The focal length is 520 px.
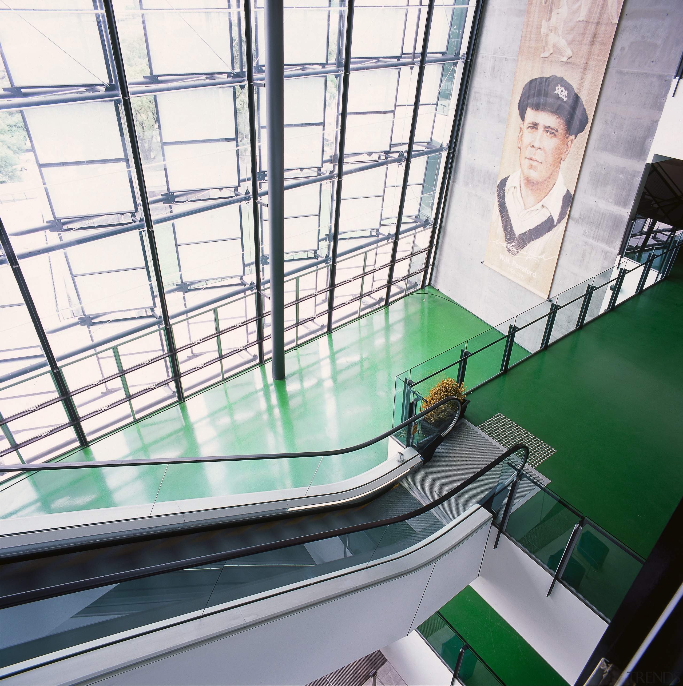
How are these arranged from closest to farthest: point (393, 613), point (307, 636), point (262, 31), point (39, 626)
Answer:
point (39, 626) < point (307, 636) < point (393, 613) < point (262, 31)

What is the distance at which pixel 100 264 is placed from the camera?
9.10 metres

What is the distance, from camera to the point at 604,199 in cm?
1040

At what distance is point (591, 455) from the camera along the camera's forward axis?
6.88 m

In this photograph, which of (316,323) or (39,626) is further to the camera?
(316,323)

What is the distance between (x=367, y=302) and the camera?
13898 millimetres

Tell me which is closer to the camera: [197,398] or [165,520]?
[165,520]

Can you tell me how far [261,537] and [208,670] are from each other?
1.65 metres

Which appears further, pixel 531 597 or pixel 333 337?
pixel 333 337

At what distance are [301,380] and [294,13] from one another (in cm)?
723

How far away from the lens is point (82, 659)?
11.1 ft

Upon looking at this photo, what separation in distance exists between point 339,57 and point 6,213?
663 cm

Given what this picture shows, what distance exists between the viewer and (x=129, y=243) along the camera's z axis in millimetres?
9211

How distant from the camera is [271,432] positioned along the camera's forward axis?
1052 cm

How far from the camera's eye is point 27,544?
172 inches

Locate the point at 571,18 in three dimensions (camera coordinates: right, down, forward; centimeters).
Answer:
(441, -623, 996)

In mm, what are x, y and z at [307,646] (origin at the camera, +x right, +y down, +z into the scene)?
(-294, 2637, 4512)

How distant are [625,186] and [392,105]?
511 cm

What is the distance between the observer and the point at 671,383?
789 cm

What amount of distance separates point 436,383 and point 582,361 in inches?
105

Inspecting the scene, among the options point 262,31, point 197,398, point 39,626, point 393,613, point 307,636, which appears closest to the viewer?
point 39,626

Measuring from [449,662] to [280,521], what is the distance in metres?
4.70

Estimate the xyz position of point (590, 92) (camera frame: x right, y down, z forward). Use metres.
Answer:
(4.79, -4.83, 10.00)
